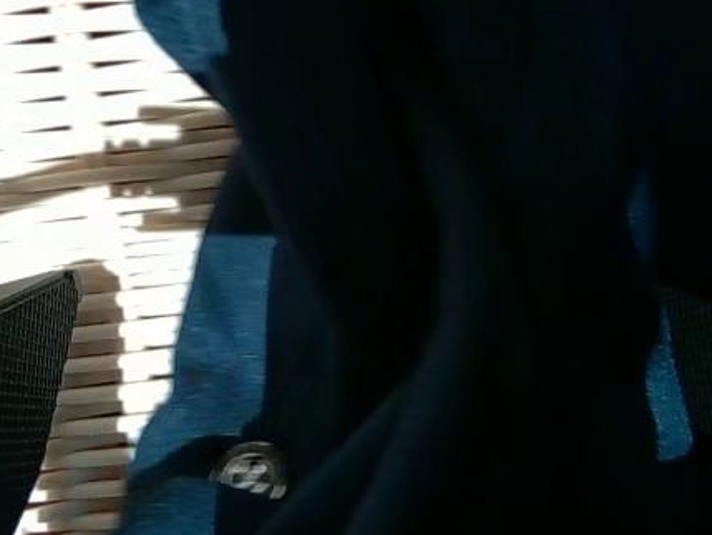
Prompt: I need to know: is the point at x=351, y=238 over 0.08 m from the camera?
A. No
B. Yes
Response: B

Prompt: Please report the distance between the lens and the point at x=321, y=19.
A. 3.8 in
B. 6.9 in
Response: A

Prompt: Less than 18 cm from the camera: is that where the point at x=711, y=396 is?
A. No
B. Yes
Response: B

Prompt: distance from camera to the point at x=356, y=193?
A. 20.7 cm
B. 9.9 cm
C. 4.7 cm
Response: B

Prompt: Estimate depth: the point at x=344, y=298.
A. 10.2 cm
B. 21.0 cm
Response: A

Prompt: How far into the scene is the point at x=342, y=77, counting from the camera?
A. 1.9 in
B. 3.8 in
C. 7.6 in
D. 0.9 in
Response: B

